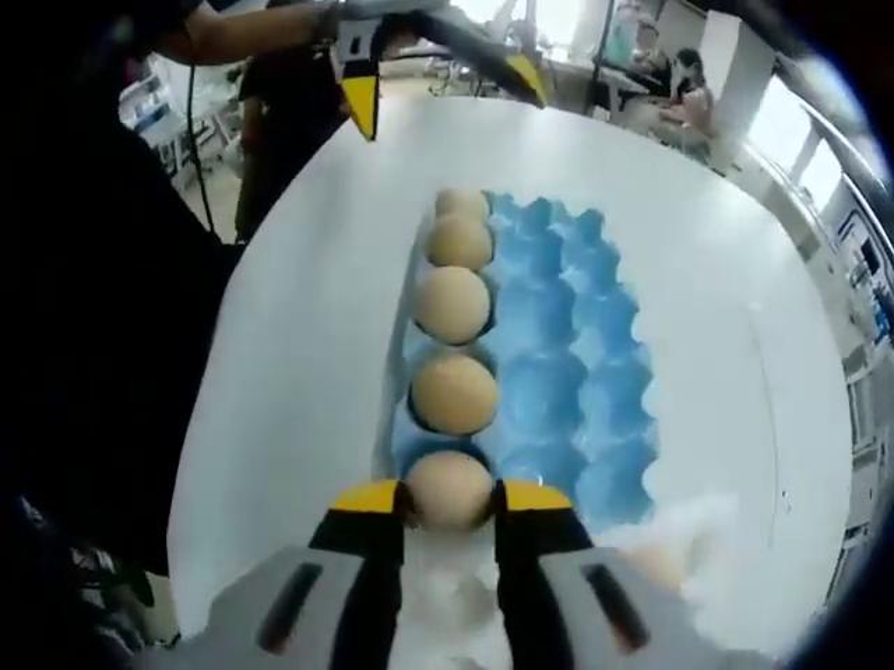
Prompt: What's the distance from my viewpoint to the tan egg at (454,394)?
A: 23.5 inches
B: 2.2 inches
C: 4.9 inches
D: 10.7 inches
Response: C

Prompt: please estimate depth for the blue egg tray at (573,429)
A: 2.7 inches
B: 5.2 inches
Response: B

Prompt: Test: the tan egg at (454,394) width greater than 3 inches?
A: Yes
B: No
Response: B

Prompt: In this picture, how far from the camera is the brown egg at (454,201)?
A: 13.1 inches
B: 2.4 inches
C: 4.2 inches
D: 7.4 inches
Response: D

